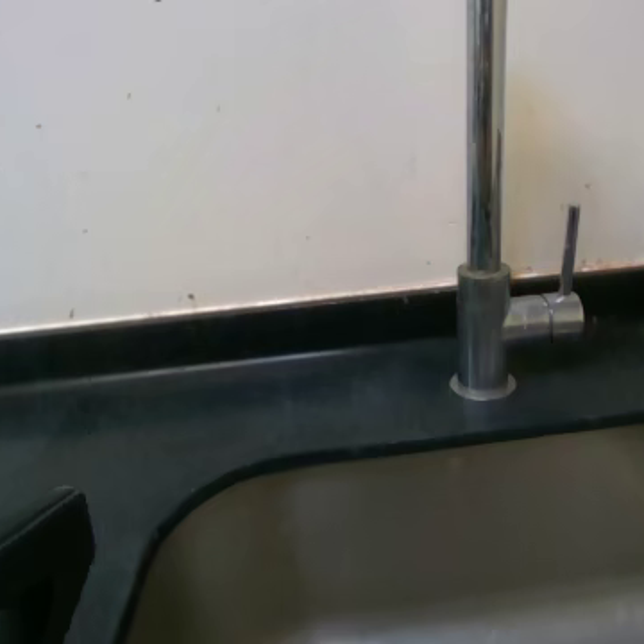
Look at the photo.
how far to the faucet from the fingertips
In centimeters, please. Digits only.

33.3

